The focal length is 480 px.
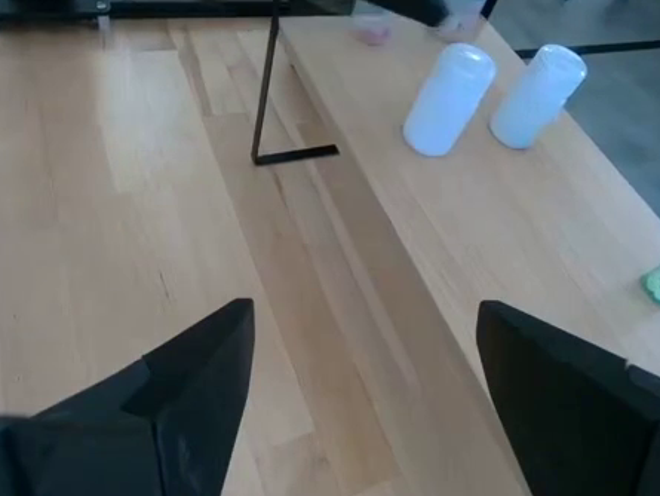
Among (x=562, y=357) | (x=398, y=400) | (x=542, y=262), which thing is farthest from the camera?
(x=398, y=400)

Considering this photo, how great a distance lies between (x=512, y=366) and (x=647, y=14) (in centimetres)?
395.0

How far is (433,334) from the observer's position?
16.04 inches

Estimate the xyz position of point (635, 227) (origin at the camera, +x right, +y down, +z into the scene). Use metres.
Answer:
(0.201, -0.013, 0.318)

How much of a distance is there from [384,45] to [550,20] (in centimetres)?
290.8

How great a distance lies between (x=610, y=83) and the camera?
2.485 m

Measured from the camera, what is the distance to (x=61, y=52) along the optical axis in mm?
487

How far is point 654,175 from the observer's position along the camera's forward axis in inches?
83.07

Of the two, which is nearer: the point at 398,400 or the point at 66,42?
the point at 398,400

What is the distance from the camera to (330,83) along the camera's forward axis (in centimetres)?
32.6

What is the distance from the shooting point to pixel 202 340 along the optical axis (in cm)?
8.5

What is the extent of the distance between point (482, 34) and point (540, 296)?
0.253 metres

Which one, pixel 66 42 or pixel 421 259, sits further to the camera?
pixel 66 42

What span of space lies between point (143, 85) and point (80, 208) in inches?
6.54

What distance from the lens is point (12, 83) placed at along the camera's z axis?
1.471 feet

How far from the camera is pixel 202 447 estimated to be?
7.5cm

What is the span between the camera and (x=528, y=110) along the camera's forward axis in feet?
1.024

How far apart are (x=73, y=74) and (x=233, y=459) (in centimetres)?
40.0

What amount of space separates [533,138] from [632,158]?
220.9cm

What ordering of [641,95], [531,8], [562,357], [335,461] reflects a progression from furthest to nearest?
[531,8], [641,95], [335,461], [562,357]

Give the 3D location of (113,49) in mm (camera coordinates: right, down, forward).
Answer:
(-232, -212, 508)

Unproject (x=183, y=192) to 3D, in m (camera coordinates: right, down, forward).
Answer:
(-0.131, -0.050, 0.427)
